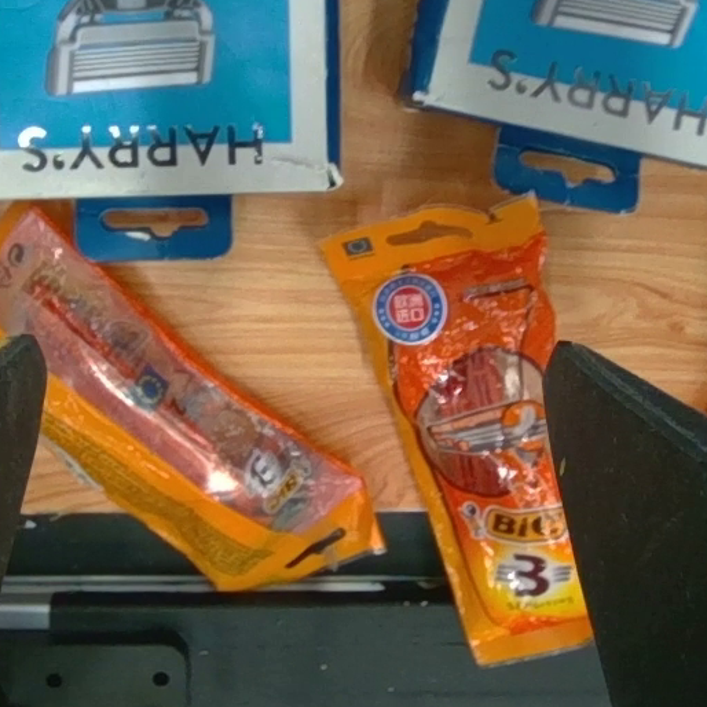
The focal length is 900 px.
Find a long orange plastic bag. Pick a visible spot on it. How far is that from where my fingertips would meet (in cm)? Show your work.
Where the fingertips would meet: pixel (295, 366), depth: about 14.9 cm
Long orange plastic bag: pixel (260, 506), depth: about 31.4 cm
Ahead = object depth - fingertip depth = 31.4 - 14.9 = 16.5 cm
Right of the fingertips: about -1.3 cm
Down from the fingertips: about 7.0 cm
Straight-line distance = sqrt(ahead^2 + right^2 + down^2) = sqrt(16.5^2 + (-1.3)^2 + 7.0^2) = 18.0 cm
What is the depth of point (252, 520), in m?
0.32
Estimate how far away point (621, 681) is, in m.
0.12
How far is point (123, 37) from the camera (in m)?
0.27
